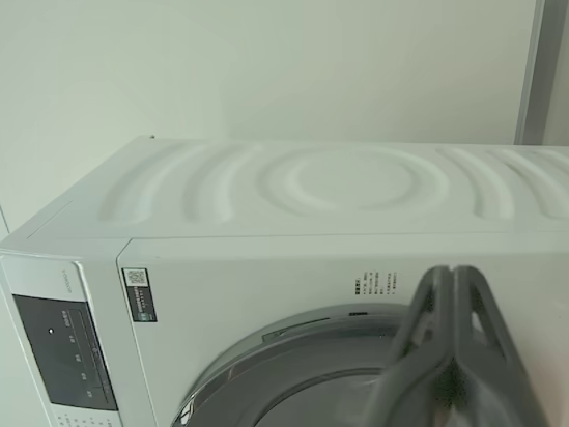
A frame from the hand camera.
> please estimate depth for the spot at pixel <10, 43>
Looks like 85.0 cm.
> camera distance: the spot at pixel <7, 127> less than the spot at pixel <329, 68>?
Nope
> Has the spot at pixel <474, 9> got more than 200 cm of space between it and the camera?
Nope
> please estimate depth for the spot at pixel <285, 33>
Maybe 78.9 cm.
> i need the depth for the spot at pixel <489, 92>
Estimated at 77.4 cm.
